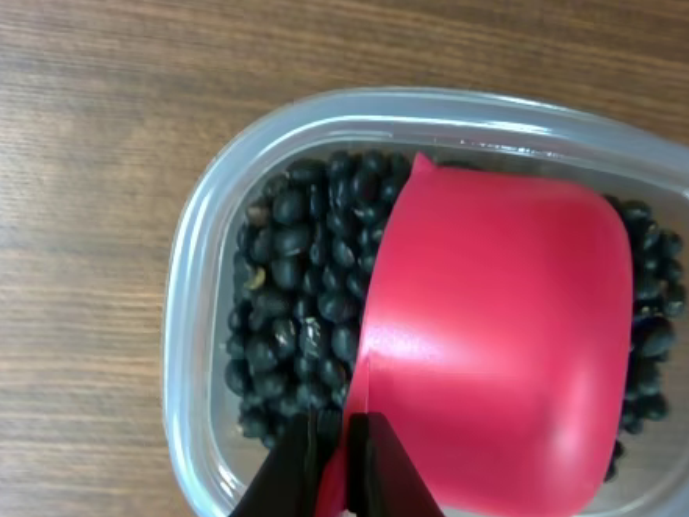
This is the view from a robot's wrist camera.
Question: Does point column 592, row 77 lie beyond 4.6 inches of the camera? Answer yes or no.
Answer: yes

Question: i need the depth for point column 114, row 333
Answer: 7.3 inches

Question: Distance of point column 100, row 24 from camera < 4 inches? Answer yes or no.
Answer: no

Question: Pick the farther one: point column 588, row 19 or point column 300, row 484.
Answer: point column 588, row 19

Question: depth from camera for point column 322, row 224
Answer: 6.4 inches

